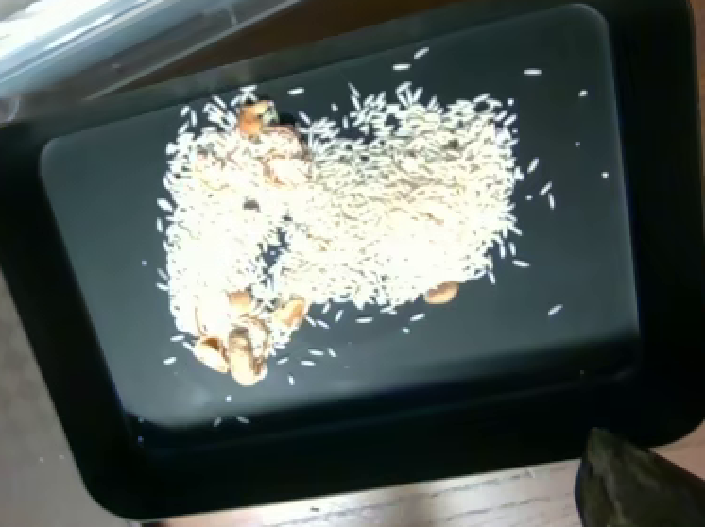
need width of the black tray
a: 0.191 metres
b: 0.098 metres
a
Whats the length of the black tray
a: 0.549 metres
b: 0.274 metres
b
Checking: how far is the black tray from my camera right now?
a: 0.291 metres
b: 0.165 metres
a
